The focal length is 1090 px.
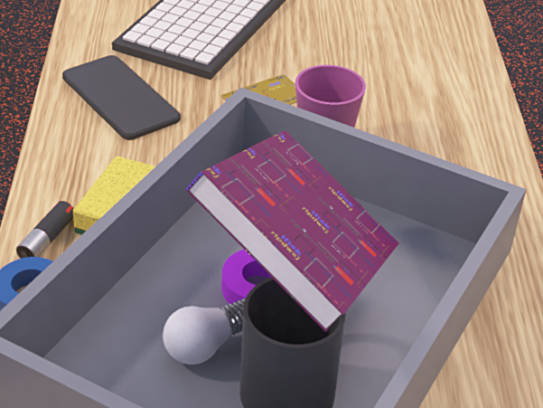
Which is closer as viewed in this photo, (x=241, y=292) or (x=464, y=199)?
(x=241, y=292)

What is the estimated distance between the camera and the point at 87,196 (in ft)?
3.338

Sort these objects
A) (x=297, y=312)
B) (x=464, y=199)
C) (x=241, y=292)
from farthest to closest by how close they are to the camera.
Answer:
(x=464, y=199)
(x=241, y=292)
(x=297, y=312)

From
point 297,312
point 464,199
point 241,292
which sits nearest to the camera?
point 297,312

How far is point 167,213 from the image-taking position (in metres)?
1.011

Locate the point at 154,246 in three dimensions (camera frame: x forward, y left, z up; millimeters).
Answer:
(1007, 108, -39)

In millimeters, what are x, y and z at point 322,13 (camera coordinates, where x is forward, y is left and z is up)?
(1356, -64, 239)

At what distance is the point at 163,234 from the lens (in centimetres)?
101.9

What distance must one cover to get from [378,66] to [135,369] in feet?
1.750

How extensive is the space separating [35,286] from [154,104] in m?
0.363

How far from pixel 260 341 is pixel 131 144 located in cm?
39.4

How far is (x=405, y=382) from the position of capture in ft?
2.630

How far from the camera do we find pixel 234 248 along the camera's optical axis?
3.316 feet

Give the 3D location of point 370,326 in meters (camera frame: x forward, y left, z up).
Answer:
(0.943, -0.086, -0.106)

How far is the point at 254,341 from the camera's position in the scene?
80.6 centimetres

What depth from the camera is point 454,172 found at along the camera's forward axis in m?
0.998

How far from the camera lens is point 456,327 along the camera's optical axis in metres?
0.906

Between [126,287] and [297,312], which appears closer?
[297,312]

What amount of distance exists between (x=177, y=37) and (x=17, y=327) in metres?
0.522

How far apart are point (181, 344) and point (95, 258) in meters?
0.111

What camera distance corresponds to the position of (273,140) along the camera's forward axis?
922mm

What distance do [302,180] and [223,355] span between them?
0.160 meters
